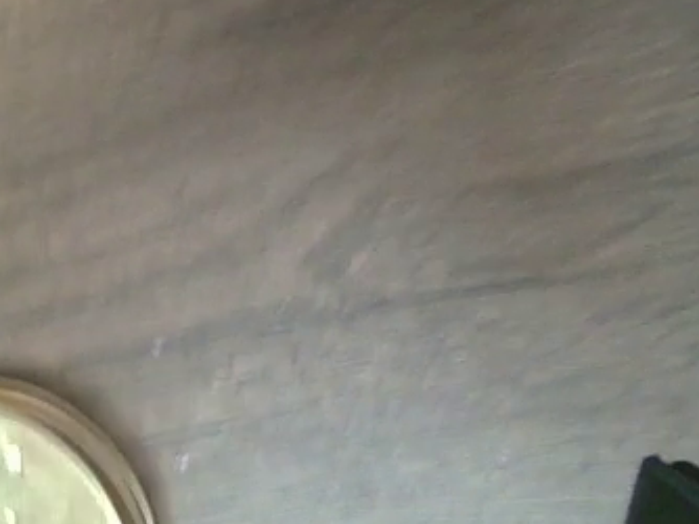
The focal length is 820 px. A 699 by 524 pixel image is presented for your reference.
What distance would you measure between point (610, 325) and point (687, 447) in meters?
0.028

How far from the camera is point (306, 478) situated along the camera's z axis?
0.611 ft

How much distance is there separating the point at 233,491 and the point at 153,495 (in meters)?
0.020

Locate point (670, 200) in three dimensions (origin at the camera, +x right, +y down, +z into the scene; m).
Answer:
(0.061, -0.012, 0.165)

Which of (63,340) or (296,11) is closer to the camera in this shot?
(296,11)

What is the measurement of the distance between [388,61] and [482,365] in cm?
6.6

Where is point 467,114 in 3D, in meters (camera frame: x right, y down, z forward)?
(0.023, -0.030, 0.168)

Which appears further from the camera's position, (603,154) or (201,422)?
(201,422)

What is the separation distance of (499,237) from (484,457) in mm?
47

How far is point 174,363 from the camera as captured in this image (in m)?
0.187

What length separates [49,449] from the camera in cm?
18.7

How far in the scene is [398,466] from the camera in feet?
0.598

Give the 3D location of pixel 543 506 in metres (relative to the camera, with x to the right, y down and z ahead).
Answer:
(0.039, 0.050, 0.179)

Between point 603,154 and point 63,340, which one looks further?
point 63,340

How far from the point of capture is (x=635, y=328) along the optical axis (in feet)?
0.557

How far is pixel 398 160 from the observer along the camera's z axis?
0.564 ft

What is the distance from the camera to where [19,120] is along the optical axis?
0.184 meters

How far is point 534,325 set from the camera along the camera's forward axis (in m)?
0.173

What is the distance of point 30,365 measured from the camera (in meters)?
0.194

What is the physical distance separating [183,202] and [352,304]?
44 millimetres
